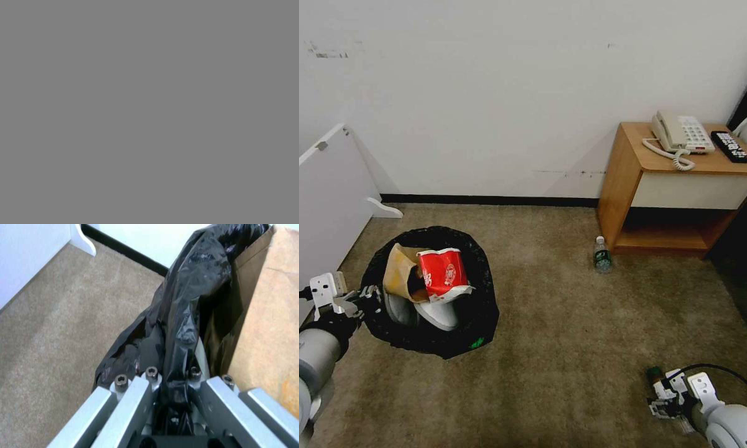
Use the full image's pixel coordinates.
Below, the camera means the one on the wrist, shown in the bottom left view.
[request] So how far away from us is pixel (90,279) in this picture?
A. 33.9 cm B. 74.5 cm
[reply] B. 74.5 cm
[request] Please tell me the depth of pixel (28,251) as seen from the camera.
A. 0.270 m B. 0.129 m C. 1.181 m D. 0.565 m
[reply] D. 0.565 m
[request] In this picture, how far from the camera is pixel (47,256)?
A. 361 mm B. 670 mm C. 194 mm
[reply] B. 670 mm
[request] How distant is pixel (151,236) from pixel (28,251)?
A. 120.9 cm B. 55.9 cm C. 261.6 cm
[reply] B. 55.9 cm
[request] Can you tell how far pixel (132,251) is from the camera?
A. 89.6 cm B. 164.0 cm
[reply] A. 89.6 cm
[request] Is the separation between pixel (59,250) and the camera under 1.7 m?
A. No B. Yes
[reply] B. Yes
